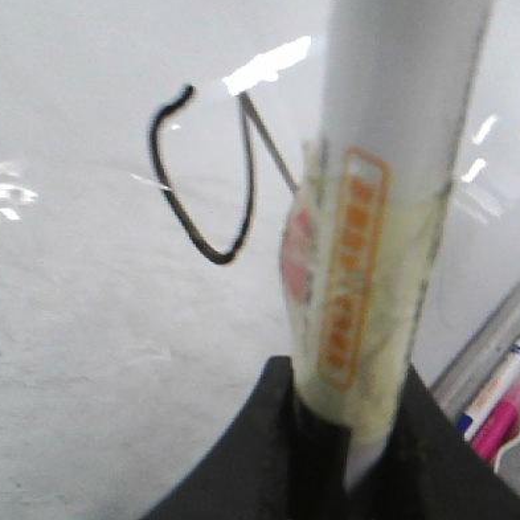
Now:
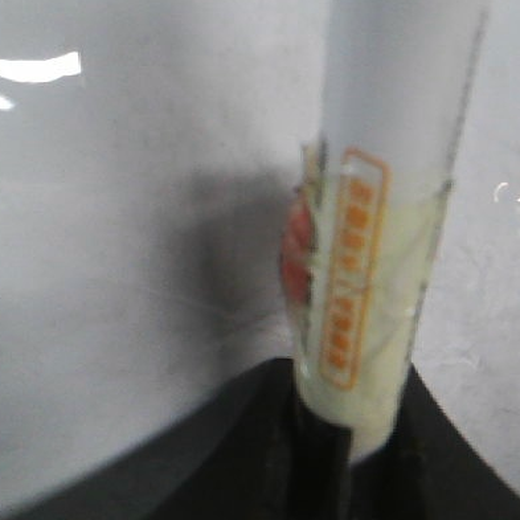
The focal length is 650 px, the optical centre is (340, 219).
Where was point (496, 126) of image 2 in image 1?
[75, 155]
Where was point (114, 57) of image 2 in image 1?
out of view
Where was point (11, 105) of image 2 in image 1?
out of view
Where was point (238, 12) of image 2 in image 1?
out of view
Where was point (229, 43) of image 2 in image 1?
out of view
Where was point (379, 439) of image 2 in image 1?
moved
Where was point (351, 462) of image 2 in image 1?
moved
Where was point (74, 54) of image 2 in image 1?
out of view
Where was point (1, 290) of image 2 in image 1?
out of view
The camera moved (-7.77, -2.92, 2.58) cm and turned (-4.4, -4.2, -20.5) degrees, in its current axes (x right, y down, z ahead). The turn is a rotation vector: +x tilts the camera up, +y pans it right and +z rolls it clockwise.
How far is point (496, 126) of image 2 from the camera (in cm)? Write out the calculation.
Match in image 1: (75, 155)
Lens distortion: small
Corrected for the turn = (75, 155) rotated by (4.4, 4.2, 20.5) degrees = (172, 27)
Disparity in x = 172 − 496 = -324 px
Pixels from centre = 172 − 340 = -168 px
Depth = (focal length × move right − pixels from centre × move ahead) / disparity = (650 × (-7.77) − (-168) × 2.58) / (-324) = (-5050.5 − (-433.44)) / (-324) = -4617.06 / (-324) = 14.3 cm
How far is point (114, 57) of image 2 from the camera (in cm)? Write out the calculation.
Match in image 1: out of view, so can't triangulate
Depth by eye ≈ 9.0 cm
